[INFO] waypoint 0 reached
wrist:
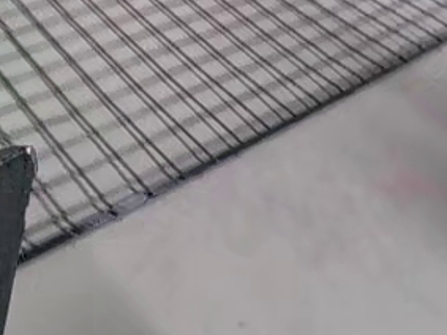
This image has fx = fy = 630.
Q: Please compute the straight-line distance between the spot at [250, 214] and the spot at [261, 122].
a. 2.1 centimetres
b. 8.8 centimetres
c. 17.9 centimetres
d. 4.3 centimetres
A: d
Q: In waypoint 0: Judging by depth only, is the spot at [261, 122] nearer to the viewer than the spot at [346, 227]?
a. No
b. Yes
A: a
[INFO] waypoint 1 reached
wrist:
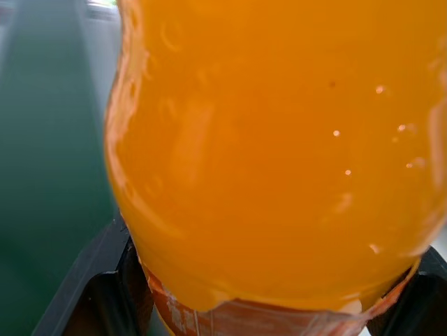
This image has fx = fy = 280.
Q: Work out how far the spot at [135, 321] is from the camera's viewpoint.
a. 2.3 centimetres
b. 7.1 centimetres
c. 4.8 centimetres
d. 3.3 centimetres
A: b
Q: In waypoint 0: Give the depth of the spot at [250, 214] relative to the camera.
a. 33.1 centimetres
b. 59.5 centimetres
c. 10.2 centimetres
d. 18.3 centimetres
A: d
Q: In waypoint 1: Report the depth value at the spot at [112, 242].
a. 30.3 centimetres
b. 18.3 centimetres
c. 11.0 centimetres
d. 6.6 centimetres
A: d
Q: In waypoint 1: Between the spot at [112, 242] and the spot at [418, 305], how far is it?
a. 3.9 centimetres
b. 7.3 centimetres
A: b
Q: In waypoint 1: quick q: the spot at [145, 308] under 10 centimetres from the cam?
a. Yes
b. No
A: a
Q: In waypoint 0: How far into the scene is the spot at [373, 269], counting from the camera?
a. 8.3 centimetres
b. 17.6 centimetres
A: b
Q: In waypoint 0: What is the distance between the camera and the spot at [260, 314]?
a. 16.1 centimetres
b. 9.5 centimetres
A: a
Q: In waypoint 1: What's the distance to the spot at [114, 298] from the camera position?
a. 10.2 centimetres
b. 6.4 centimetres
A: b
